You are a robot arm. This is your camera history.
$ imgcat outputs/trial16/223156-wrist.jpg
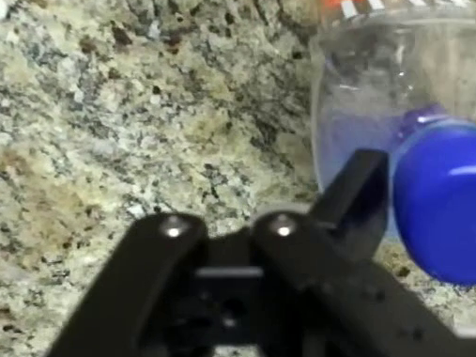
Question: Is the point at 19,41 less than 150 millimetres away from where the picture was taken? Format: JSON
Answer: {"value": false}

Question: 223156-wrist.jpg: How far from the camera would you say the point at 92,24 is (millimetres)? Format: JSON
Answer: {"value_mm": 312}

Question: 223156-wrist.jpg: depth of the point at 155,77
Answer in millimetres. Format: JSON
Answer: {"value_mm": 320}

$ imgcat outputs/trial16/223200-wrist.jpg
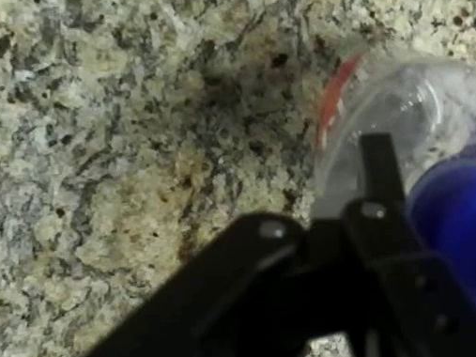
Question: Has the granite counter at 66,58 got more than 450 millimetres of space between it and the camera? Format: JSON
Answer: {"value": false}

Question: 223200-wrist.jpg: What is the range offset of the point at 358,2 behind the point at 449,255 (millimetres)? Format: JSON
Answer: {"value_mm": 161}

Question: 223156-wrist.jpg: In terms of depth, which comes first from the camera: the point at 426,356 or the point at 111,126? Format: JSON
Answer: {"value": "point at 426,356"}

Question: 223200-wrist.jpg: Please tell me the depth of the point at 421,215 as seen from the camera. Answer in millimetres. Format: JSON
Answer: {"value_mm": 139}

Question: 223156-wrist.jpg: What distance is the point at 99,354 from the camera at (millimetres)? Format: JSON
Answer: {"value_mm": 95}

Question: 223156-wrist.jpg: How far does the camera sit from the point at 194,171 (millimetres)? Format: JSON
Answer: {"value_mm": 337}

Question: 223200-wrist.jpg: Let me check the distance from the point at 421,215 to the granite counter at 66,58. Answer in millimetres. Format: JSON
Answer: {"value_mm": 218}

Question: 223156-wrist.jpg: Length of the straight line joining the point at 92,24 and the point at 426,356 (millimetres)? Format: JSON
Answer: {"value_mm": 262}

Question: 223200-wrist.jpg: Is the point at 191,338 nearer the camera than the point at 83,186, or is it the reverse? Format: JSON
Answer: {"value": "point at 191,338"}

